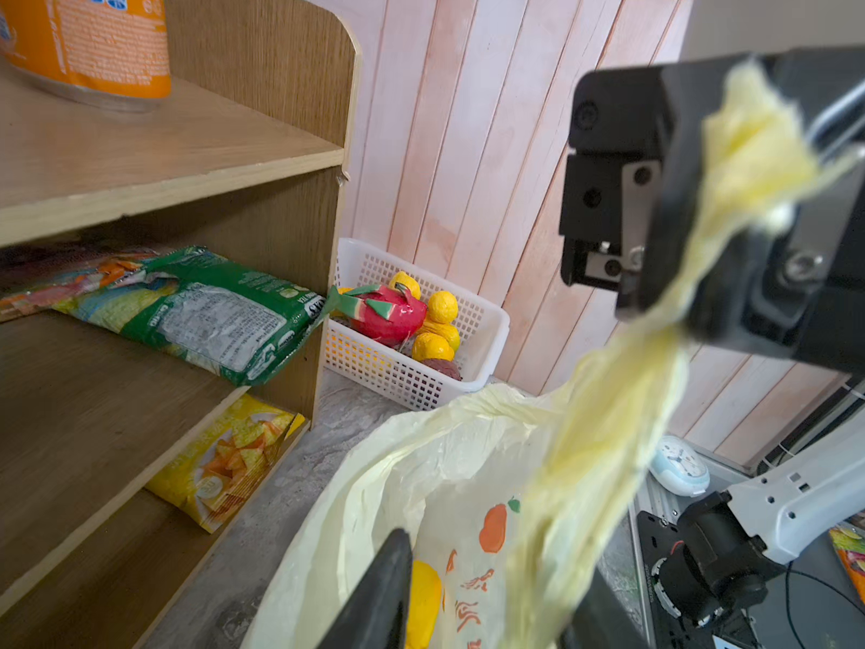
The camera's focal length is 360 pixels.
Prompt: The green snack packet: still ahead of the fingertips after they advance 13 cm in the direction they face? (Y/N)
Response: Y

Prompt: what's the side-to-side gap from the fingers to the green snack packet
(in centimeters)
Response: 19.8 cm to the left

